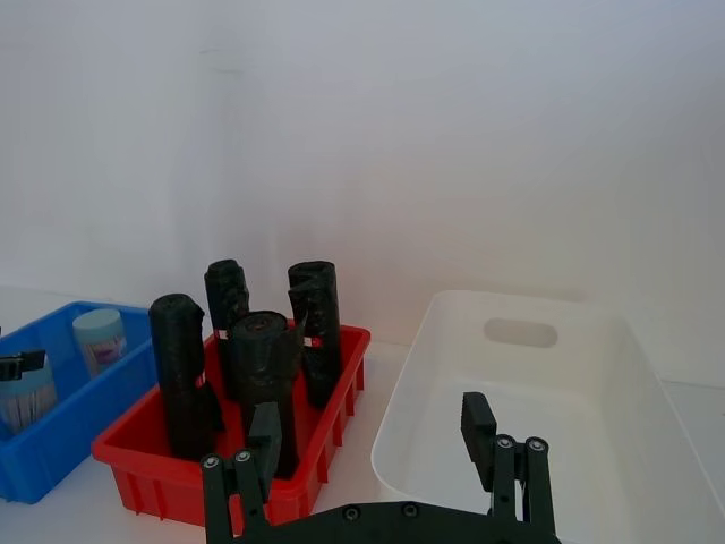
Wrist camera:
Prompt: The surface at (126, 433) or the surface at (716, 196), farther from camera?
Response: surface at (716, 196)

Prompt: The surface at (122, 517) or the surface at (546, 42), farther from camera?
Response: surface at (546, 42)

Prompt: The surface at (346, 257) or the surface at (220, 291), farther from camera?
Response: surface at (346, 257)

